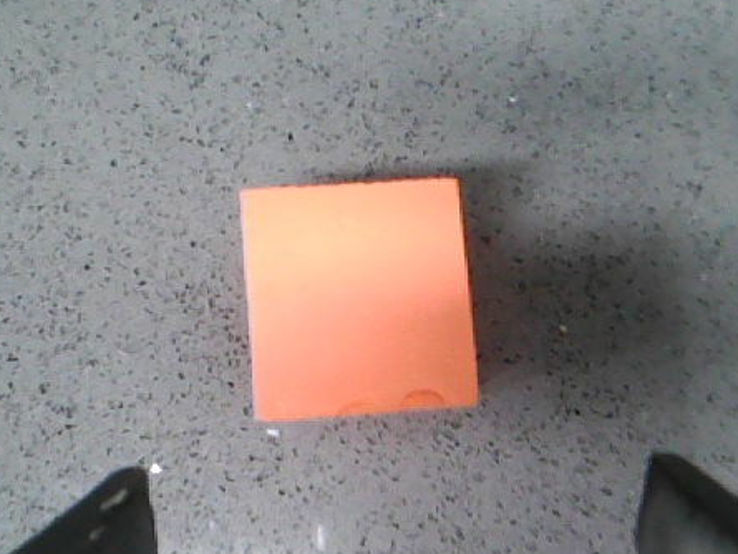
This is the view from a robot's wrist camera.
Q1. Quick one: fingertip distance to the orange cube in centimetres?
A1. ~10.5 centimetres

